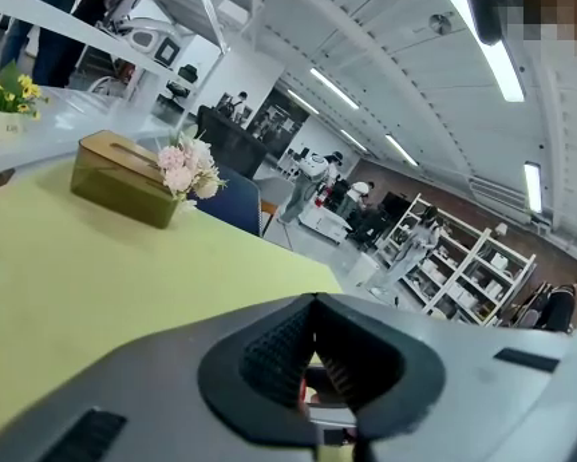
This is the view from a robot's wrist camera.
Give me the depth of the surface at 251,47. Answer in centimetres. 365 cm.
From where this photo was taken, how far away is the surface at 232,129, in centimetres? 100 cm.
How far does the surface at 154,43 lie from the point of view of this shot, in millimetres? 746 mm.
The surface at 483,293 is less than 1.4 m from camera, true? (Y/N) N.
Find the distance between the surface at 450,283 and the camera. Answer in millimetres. 3256 mm.
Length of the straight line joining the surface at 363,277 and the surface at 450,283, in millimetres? 2135 mm.
